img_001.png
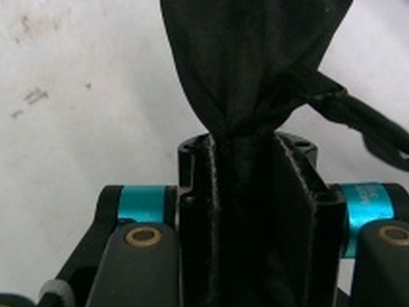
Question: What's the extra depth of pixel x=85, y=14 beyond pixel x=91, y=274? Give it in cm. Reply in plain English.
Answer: About 9.7 cm further away.

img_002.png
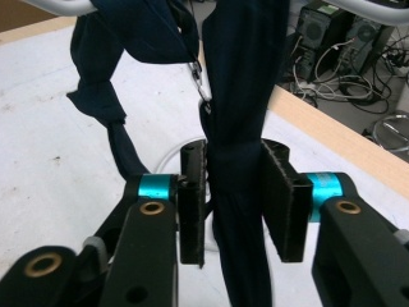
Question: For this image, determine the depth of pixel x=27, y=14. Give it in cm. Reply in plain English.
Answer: Approximately 159.8 cm.

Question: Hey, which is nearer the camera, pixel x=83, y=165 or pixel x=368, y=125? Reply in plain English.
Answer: Pixel x=83, y=165 is nearer the lens.

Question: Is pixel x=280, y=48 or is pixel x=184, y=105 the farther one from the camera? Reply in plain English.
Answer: It would be pixel x=184, y=105.

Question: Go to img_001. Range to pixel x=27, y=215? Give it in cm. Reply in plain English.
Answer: Approximately 14.9 cm.

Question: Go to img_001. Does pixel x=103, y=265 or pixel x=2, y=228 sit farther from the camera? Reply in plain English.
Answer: Farther: pixel x=2, y=228

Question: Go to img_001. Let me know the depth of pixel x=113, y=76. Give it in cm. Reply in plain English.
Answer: It's roughly 16.1 cm from the lens.

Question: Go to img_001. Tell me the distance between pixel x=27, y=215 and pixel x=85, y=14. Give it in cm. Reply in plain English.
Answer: I get 8.2 cm.

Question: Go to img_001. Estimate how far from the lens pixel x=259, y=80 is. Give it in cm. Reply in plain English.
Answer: Roughly 9.6 cm from the viewpoint.

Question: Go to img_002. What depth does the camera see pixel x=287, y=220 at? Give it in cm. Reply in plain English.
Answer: Pixel x=287, y=220 sits about 7.9 cm away.

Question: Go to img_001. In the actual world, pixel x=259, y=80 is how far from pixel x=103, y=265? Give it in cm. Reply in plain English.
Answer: Roughly 5.5 cm in a straight line.

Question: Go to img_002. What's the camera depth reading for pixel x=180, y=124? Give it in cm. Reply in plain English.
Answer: 33.6 cm, roughly.

